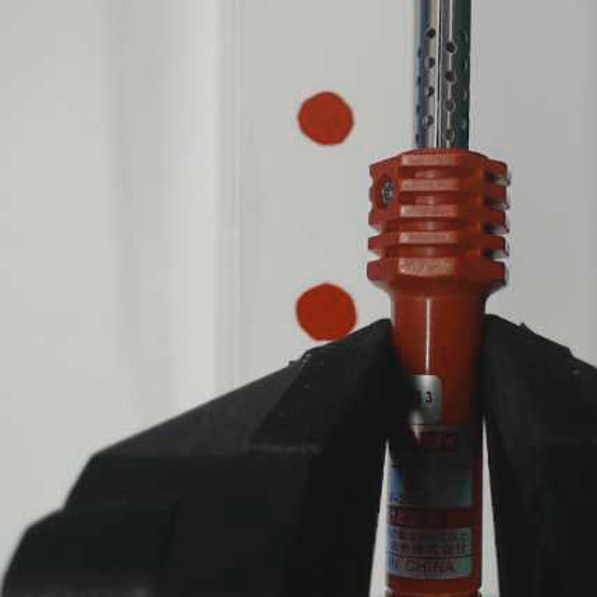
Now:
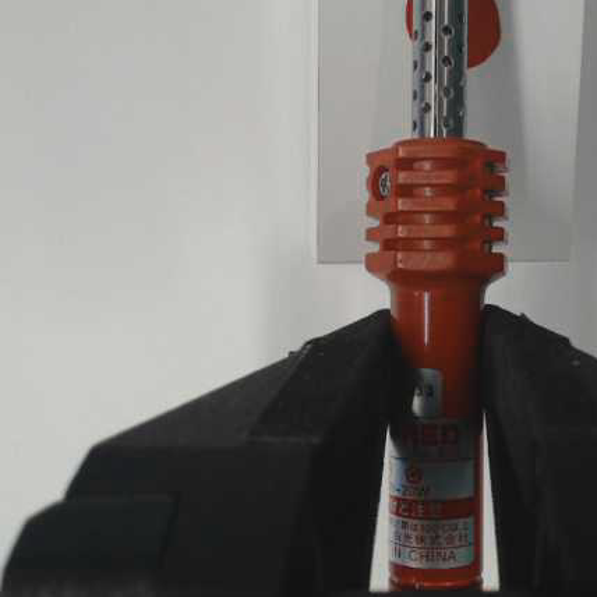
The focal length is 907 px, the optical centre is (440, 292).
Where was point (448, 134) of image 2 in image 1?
moved
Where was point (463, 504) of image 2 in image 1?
moved
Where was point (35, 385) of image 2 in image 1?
hidden
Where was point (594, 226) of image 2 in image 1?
hidden
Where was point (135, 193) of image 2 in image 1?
[112, 413]
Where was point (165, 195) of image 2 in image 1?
[132, 414]
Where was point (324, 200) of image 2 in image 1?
hidden
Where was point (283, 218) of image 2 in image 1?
hidden
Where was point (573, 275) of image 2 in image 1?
hidden
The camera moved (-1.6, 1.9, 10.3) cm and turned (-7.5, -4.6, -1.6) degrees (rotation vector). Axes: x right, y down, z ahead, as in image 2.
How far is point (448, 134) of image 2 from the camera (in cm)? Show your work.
Same point in image 1: it moved, so can't triangulate
Depth ≈ 15.4 cm
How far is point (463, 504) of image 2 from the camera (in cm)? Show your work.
Same point in image 1: it moved, so can't triangulate
Depth ≈ 15.0 cm
